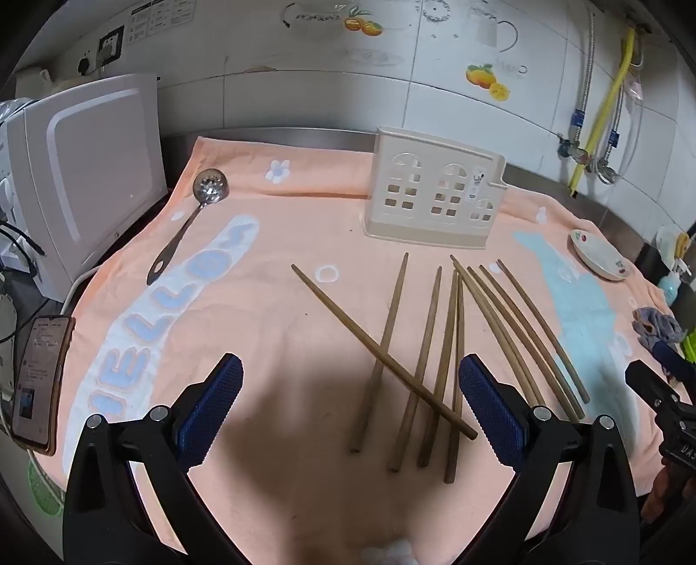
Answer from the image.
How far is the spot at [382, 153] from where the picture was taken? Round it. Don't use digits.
Eleven inches

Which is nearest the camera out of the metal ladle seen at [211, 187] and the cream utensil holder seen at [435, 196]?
The cream utensil holder

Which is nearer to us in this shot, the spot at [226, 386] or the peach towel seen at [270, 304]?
The spot at [226, 386]

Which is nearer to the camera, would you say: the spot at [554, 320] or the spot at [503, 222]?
The spot at [554, 320]

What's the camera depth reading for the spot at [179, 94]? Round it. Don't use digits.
Thirteen inches

